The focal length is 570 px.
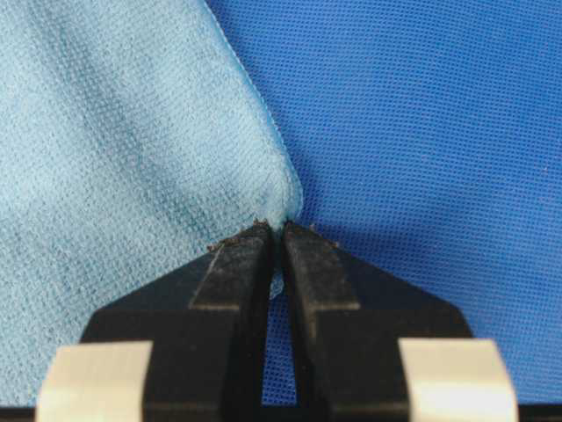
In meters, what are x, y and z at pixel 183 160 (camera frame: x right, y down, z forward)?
(-0.029, -0.018, 0.177)

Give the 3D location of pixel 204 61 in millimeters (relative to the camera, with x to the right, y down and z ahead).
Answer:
(-23, -50, 180)

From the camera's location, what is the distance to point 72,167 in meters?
0.175

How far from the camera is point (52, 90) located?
6.96 inches

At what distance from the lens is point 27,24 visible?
0.585 ft

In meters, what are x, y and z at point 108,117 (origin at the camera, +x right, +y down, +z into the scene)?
(-0.052, -0.032, 0.177)

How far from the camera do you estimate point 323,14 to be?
0.176 metres

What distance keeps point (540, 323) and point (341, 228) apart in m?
0.063

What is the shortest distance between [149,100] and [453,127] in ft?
0.308

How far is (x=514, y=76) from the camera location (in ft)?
0.572

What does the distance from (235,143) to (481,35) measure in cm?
8.3

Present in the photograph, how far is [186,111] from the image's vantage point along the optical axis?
17.9cm

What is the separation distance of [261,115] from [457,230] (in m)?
0.068

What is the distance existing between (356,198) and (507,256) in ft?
0.154

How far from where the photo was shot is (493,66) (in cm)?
17.5

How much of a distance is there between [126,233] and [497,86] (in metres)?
0.122

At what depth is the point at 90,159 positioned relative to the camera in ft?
0.575

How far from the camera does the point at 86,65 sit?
0.586 ft
